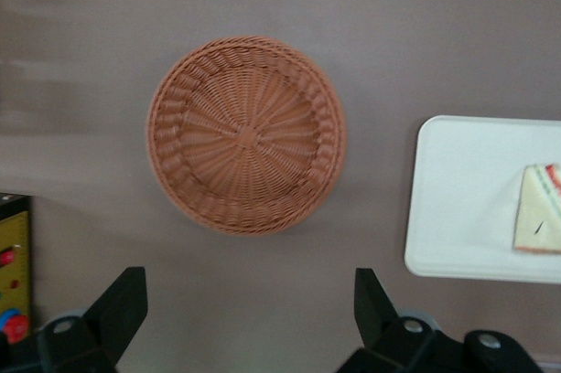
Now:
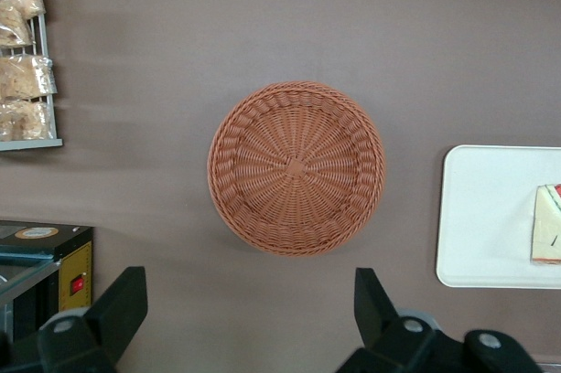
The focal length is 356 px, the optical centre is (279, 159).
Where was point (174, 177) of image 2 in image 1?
[116, 144]
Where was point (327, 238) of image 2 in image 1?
[279, 216]
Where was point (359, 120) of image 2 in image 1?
[317, 82]
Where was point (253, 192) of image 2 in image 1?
[201, 163]
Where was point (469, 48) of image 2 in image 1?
[452, 3]
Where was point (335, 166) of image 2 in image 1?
[292, 136]
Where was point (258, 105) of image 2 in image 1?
[204, 63]
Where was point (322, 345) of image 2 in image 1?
[277, 332]
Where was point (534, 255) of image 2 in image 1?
[517, 243]
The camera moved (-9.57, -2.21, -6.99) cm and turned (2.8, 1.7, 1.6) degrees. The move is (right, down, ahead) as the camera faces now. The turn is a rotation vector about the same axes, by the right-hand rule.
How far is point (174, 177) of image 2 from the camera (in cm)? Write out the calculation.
Same point in image 1: (116, 144)
Lens distortion: small
Corrected for the turn = (116, 144) rotated by (-2.8, -1.7, -1.6) degrees = (103, 166)
Parallax in x = 103 − 174 = -71 px
Pixels from centre = 103 − 279 = -176 px
Depth = (focal length × move right − pixels from centre × move ahead) / parallax = (356 × (-9.57) − (-176) × (-6.99)) / (-71) = (-3406.92 − 1230.24) / (-71) = -4637.16 / (-71) = 65.3 cm
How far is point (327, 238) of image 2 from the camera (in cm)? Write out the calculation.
Same point in image 1: (279, 216)
Lens distortion: small
Corrected for the turn = (279, 216) rotated by (-2.8, -1.7, -1.6) degrees = (270, 234)
Parallax in x = 270 − 327 = -57 px
Pixels from centre = 270 − 279 = -9 px
Depth = (focal length × move right − pixels from centre × move ahead) / parallax = (356 × (-9.57) − (-9) × (-6.99)) / (-57) = (-3406.92 − 62.91) / (-57) = -3469.83 / (-57) = 60.9 cm
